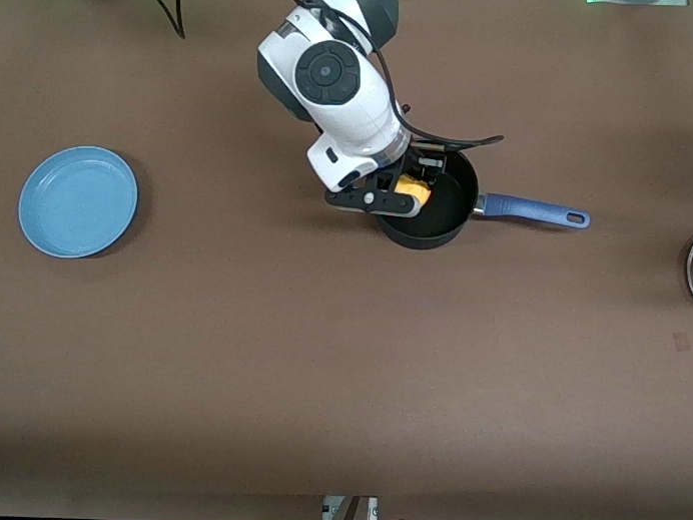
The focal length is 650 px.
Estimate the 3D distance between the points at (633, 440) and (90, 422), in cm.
82.8
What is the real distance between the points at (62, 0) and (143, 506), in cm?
92.1
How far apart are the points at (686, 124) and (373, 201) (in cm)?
67.7
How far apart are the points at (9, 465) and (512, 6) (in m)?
1.151
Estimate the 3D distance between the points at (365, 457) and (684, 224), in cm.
65.4
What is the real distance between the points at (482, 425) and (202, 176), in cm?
61.8
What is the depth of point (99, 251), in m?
1.083
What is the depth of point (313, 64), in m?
0.660
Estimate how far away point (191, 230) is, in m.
1.103
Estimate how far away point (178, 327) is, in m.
1.049
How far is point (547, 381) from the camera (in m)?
1.023
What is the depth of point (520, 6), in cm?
124.2
